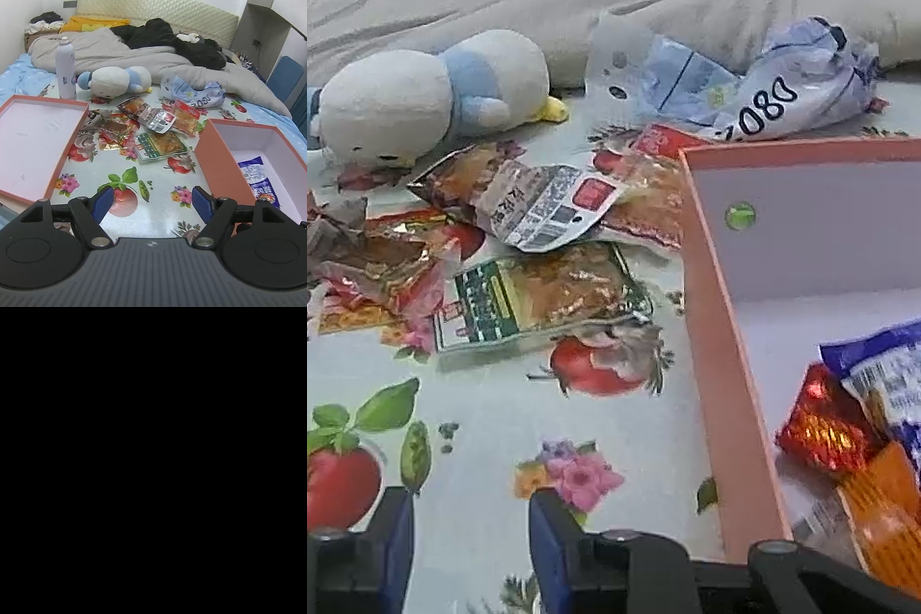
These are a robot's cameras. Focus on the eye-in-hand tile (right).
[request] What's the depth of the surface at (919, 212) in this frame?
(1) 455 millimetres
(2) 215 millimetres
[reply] 1
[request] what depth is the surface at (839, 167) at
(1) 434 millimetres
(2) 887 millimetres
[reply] 1
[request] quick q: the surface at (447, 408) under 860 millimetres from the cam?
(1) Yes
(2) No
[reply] 1
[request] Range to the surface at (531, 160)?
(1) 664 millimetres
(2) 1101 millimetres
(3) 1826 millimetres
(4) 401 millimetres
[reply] 1
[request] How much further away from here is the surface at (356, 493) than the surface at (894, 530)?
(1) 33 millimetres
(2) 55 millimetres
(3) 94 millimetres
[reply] 3
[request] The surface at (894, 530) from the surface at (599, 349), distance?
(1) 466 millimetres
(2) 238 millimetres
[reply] 2
